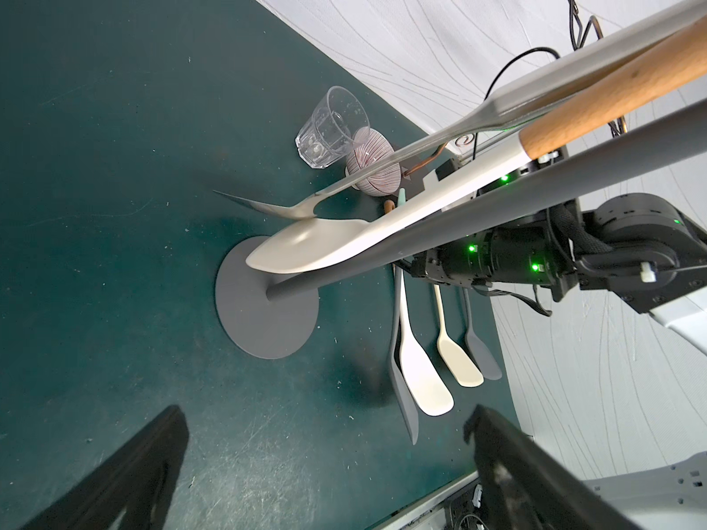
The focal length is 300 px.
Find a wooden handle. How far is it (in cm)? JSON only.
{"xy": [556, 129], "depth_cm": 13.1}
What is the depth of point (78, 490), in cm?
6.2
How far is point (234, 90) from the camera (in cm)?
40.6
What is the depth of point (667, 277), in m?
0.20
